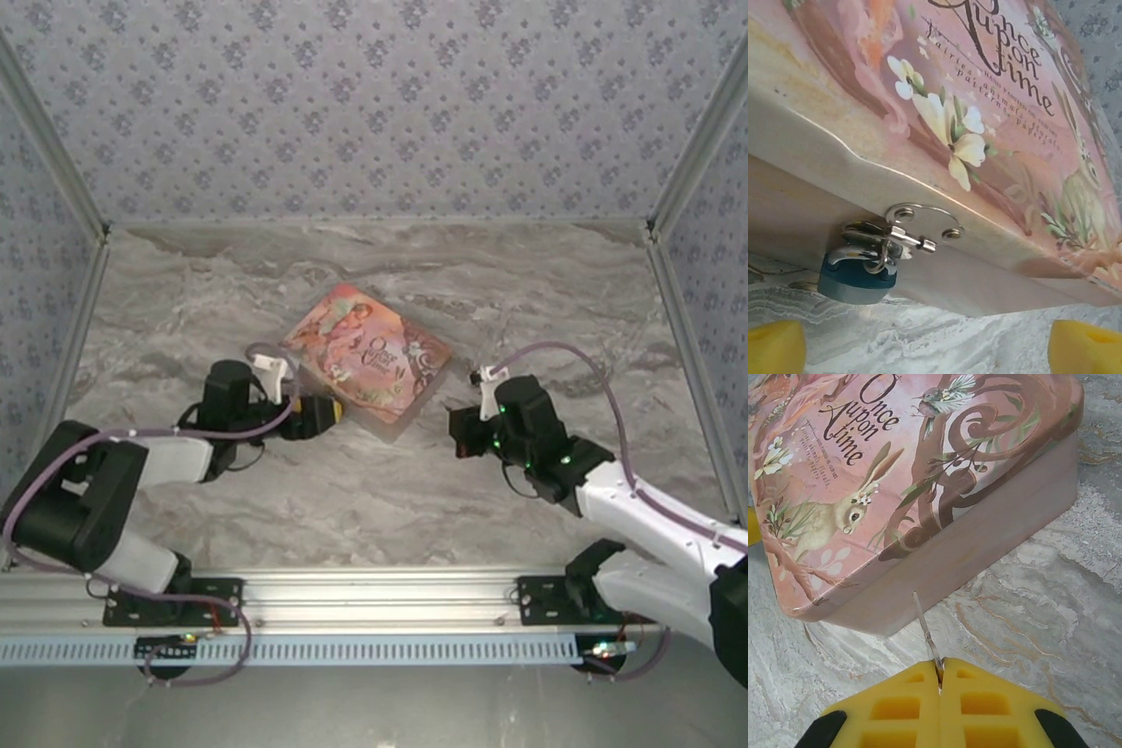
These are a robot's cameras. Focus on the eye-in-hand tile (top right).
Query: Wrist camera view: which way, up or down, to aim the gripper at the silver hasp seen at (921, 230)?
Result: up
Query: What would it take, sideways and vertically, for the arm to point at the tiny blue-teal padlock seen at (855, 279), in metres? Just the number. Use signs: + is right and down.
Result: (-0.023, -0.004)
